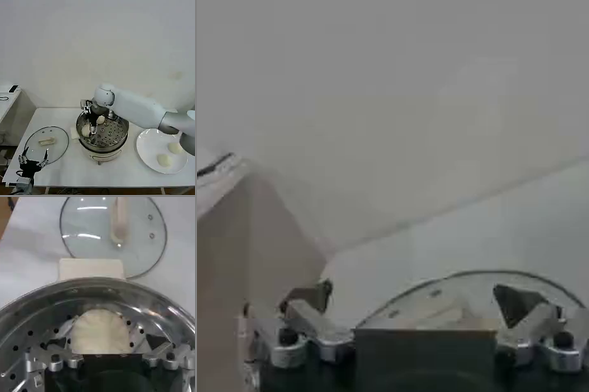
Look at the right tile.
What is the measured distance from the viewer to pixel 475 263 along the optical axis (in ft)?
1.746

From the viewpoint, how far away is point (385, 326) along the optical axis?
461 millimetres

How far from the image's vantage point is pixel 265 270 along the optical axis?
0.751 meters

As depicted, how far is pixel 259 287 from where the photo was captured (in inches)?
30.03

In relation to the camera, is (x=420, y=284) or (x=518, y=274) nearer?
(x=518, y=274)

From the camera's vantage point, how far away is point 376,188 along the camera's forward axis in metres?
0.693

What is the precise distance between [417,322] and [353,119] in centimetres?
37.5

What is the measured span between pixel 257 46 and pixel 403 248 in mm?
375

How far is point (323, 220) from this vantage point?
0.716 metres

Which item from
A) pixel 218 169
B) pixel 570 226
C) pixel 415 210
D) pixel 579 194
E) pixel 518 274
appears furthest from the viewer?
pixel 415 210

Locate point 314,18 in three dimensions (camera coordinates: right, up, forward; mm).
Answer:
(-114, 258, 600)

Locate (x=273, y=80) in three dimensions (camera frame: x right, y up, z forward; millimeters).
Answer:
(-182, 176, 633)

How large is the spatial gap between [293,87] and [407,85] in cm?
17.4

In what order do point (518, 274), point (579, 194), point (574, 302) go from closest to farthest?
point (574, 302) < point (518, 274) < point (579, 194)

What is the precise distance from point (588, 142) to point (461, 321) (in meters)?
0.423

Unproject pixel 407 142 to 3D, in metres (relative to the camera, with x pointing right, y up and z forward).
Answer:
(0.024, 0.085, 0.664)

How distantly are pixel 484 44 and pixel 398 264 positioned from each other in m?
0.346

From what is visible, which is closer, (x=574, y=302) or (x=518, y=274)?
(x=574, y=302)

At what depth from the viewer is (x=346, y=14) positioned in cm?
59.7

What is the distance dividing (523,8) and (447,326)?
46.3cm

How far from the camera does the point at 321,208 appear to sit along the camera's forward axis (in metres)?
0.708

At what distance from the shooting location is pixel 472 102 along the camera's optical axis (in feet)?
2.098

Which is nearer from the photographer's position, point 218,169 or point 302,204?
point 218,169
